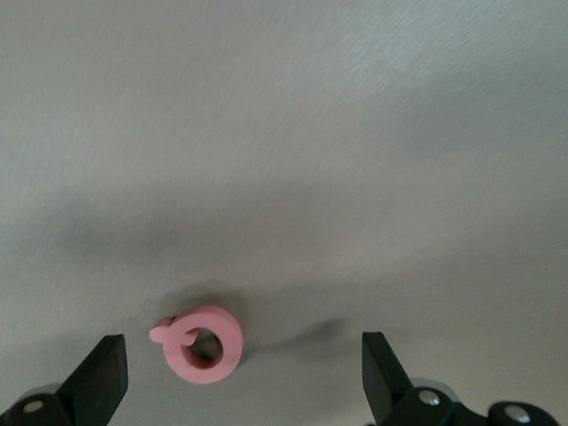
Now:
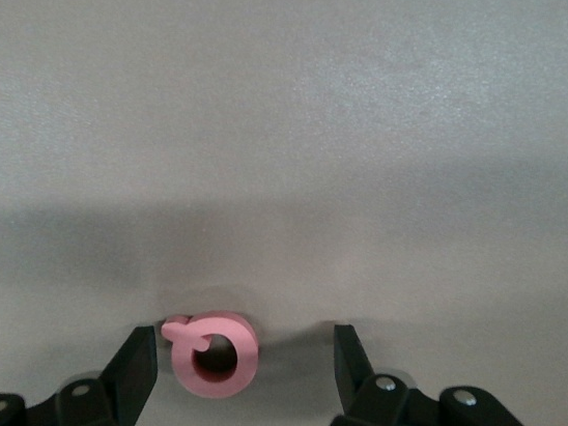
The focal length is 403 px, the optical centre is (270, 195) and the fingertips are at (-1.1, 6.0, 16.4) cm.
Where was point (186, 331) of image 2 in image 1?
[169, 331]
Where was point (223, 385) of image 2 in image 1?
[213, 370]
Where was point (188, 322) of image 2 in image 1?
[171, 323]
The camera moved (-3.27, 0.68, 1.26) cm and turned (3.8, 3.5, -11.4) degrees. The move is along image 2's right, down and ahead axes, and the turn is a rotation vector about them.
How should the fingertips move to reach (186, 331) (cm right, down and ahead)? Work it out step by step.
Match in image 1: (169, 331)
Lens distortion: small
With the camera's turn undone = (169, 331) rotated by (-3.8, -3.5, 11.4) degrees = (111, 338)
Disparity in x = 111 - 186 = -75 px
Pixels from centre = 111 - 270 = -159 px
Depth = (focal length * move right - pixels from centre * move ahead) / disparity = (403 * (-3.27) - (-159) * 1.26) / (-75) = (-1317.81 - (-200.34)) / (-75) = -1117.47 / (-75) = 14.9 cm
Right of the camera = (x - centre x) * depth / focal length = (186 - 270) * 14.9 / 403 = -3.1 cm
Down from the camera = (y - centre y) * depth / focal length = (331 - 195) * 14.9 / 403 = 5.0 cm
Offset = (right, down, depth) - fingertips = (-3.1, 5.0, 14.9) - (-1.1, 6.0, 16.4) = (-2.0, -1.0, -1.5) cm
If I closed now, would that point be between the fingertips? maybe
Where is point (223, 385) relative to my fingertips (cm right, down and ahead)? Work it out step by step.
Match in image 1: (213, 370)
Lens distortion: small
With the camera's turn undone = (213, 370) rotated by (-3.8, -3.5, 11.4) degrees = (148, 387)
Disparity in x = 148 - 223 = -75 px
Pixels from centre = 148 - 270 = -122 px
Depth = (focal length * move right - pixels from centre * move ahead) / disparity = (403 * (-3.27) - (-122) * 1.26) / (-75) = (-1317.81 - (-153.72)) / (-75) = -1164.09 / (-75) = 15.5 cm
Right of the camera = (x - centre x) * depth / focal length = (223 - 270) * 15.5 / 403 = -1.8 cm
Down from the camera = (y - centre y) * depth / focal length = (385 - 195) * 15.5 / 403 = 7.3 cm
Offset = (right, down, depth) - fingertips = (-1.8, 7.3, 15.5) - (-1.1, 6.0, 16.4) = (-0.7, 1.3, -0.9) cm
If I closed now, would that point be between the fingertips? maybe
